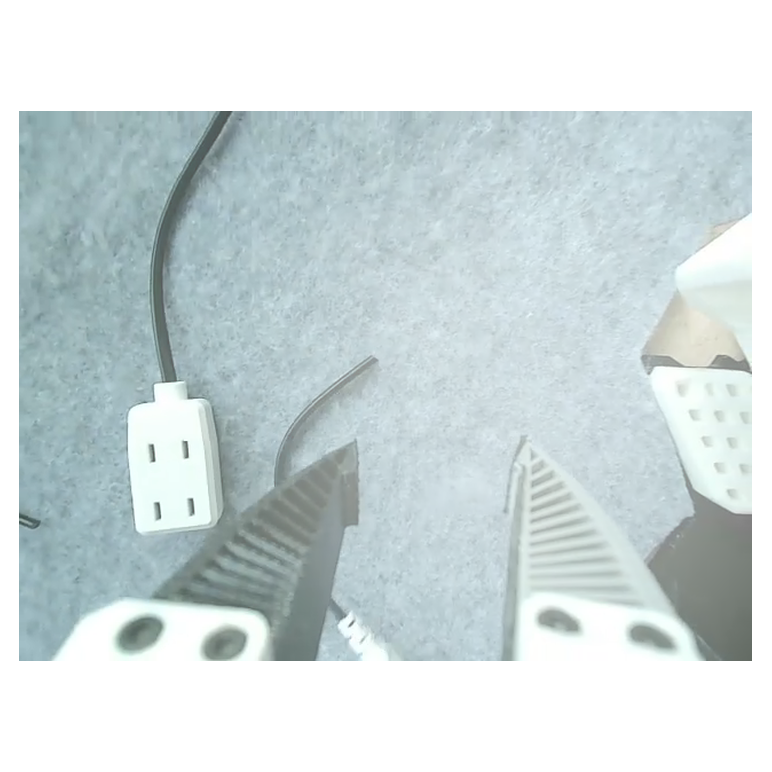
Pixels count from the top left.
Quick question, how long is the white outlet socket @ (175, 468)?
0.056m

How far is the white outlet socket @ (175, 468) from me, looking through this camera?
0.193m

